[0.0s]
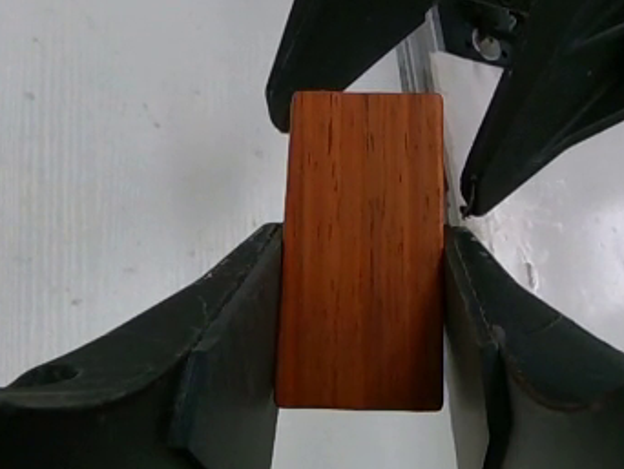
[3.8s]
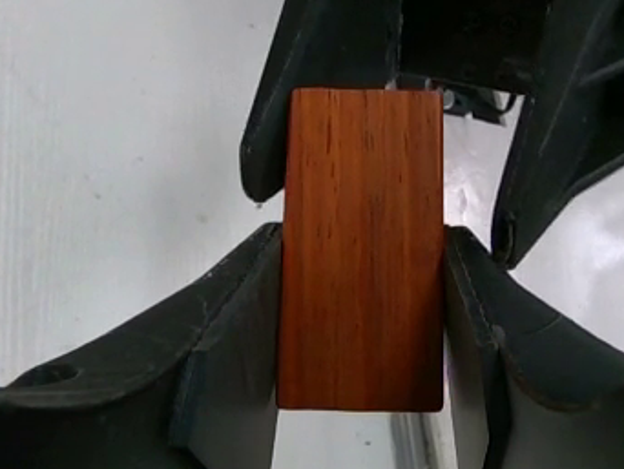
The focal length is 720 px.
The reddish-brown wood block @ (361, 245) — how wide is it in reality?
2.9 centimeters or so.
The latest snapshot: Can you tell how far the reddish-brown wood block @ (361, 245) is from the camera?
Around 12.9 centimeters.
